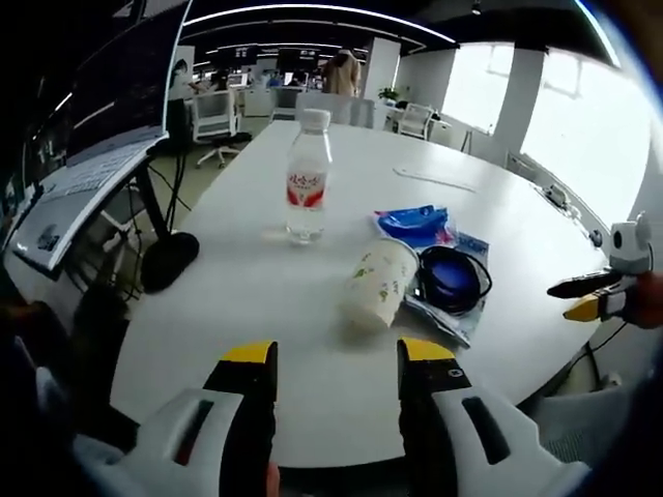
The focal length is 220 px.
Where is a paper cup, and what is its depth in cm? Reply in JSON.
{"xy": [376, 287], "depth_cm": 18.9}
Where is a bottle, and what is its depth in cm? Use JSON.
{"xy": [309, 159], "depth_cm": 21.7}
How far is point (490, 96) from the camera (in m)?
2.215
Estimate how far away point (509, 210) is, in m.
0.541
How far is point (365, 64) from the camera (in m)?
4.020
